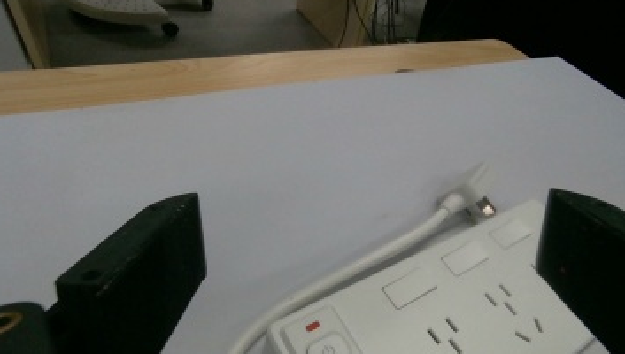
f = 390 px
1. Locate a plug with one point. (Use "unknown" if it's out of view.)
(477, 193)
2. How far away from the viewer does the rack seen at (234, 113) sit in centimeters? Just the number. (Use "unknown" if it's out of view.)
unknown
3. Let me know the depth of point (439, 181). (Unit: centimeters) Just the number.
30.4
